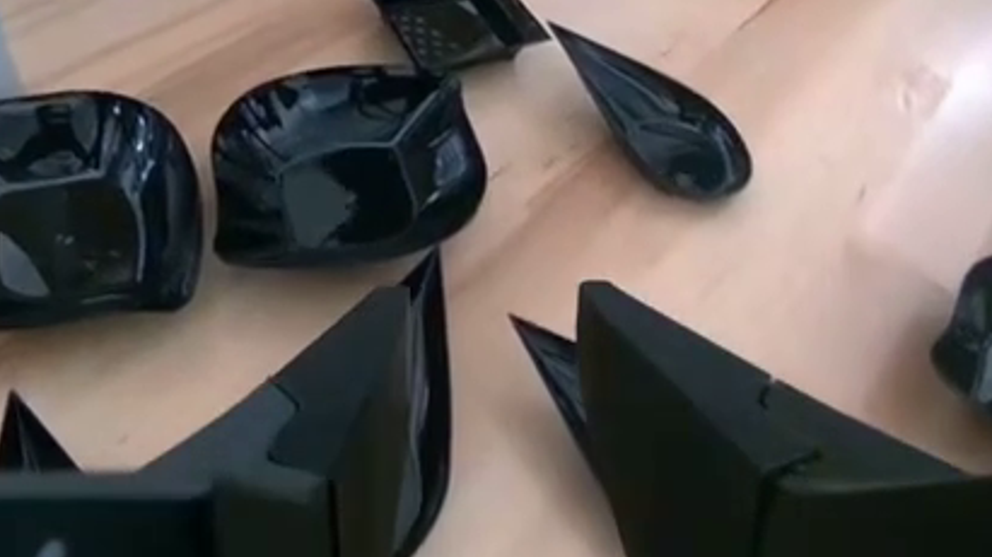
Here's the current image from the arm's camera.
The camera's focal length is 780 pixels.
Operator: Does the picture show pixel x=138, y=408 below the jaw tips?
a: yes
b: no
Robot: a
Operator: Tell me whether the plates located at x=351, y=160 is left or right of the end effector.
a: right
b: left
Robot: b
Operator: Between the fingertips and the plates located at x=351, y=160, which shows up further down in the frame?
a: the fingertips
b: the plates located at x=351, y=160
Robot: a
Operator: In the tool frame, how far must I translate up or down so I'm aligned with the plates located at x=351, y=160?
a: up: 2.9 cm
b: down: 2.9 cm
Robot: b
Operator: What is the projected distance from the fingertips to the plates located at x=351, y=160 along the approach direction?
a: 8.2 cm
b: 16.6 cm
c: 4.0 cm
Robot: b
